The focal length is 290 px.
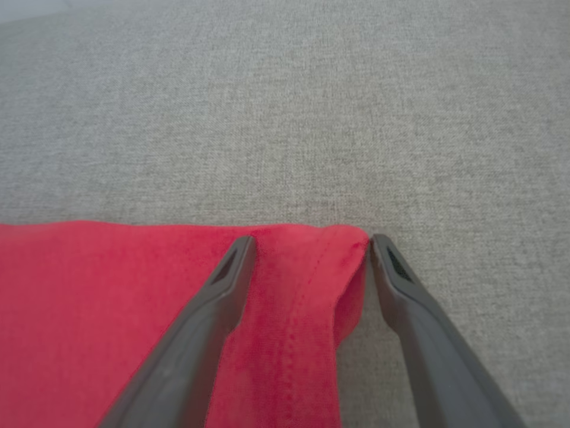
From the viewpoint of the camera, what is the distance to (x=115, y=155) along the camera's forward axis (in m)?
0.14

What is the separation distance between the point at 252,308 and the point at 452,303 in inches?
2.64

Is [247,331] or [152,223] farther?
[152,223]

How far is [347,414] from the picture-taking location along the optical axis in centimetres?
8.0

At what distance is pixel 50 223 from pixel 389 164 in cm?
14.0

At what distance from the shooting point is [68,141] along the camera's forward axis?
5.89 inches

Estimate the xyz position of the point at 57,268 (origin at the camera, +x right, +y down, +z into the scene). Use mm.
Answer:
(-86, 21, 118)

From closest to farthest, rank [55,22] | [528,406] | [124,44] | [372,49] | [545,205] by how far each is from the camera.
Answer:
[528,406]
[545,205]
[372,49]
[124,44]
[55,22]

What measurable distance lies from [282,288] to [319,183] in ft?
0.14

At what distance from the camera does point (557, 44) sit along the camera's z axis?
0.13m

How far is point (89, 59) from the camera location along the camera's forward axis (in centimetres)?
18.0

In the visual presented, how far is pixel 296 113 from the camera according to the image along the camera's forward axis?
13.3 centimetres

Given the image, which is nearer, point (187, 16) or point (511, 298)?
point (511, 298)

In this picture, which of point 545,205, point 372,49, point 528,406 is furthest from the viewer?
point 372,49

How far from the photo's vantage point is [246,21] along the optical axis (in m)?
0.17

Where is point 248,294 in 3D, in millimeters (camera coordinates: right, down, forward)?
(-13, 28, 103)

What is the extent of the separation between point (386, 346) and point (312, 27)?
0.525 feet

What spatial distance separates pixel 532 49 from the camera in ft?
0.42

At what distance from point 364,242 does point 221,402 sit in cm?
7.0

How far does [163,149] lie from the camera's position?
13.6cm

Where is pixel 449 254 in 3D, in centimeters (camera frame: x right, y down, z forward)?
(5.7, 1.4, 9.4)

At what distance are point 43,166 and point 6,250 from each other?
4.1 centimetres

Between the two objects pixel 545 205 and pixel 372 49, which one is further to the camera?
pixel 372 49
